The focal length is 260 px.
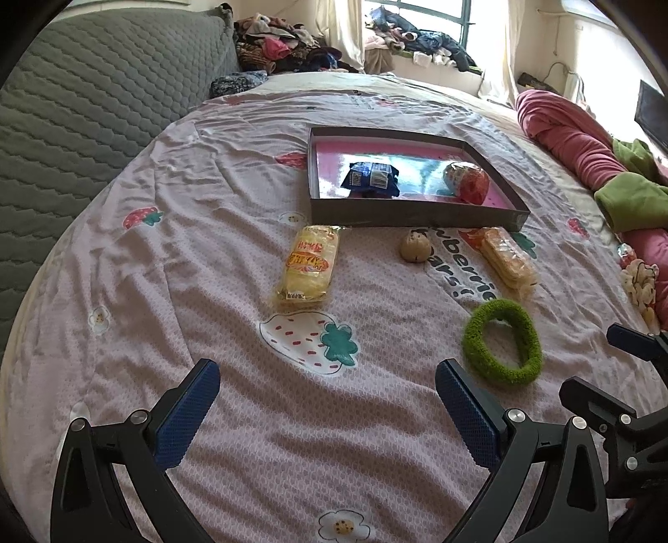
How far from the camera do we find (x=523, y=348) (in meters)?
0.17

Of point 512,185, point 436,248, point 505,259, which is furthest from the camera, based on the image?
point 512,185

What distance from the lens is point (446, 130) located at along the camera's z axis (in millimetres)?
474

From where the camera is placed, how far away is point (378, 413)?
0.498 feet

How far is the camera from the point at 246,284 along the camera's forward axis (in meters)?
0.22

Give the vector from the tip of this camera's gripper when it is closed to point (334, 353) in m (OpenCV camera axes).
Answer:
(0.003, 0.014, 0.055)

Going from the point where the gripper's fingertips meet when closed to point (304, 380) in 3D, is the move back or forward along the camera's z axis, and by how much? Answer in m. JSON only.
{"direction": "forward", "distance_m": 0.033}

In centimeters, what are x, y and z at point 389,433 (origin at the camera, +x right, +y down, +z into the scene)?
(3.8, 9.5, 14.3)

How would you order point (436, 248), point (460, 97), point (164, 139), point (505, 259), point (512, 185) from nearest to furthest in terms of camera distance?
point (505, 259), point (436, 248), point (512, 185), point (164, 139), point (460, 97)

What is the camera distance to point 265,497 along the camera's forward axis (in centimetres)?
11.4

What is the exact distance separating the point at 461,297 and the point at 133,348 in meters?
0.30

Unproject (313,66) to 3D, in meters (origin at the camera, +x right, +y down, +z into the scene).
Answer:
(-0.114, -1.493, 1.282)

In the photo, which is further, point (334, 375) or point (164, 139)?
point (164, 139)

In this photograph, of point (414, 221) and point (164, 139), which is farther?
point (164, 139)

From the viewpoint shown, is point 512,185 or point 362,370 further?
point 512,185

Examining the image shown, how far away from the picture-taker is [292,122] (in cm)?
45.6

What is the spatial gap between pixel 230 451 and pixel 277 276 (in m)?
0.15

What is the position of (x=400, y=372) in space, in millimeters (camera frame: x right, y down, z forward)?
(51, 63, 177)

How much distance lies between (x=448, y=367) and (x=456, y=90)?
1768mm

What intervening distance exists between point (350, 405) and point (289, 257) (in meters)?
0.13

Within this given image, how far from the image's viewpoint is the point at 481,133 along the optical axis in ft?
1.70

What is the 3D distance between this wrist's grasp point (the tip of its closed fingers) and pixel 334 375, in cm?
4.9

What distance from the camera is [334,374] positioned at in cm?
17.1

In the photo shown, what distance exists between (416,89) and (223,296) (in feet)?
4.32

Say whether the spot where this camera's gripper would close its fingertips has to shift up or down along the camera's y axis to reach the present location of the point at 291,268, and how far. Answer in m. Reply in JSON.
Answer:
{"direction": "up", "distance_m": 0.049}

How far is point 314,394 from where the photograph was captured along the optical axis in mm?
159

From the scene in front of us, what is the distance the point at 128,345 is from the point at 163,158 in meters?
0.41
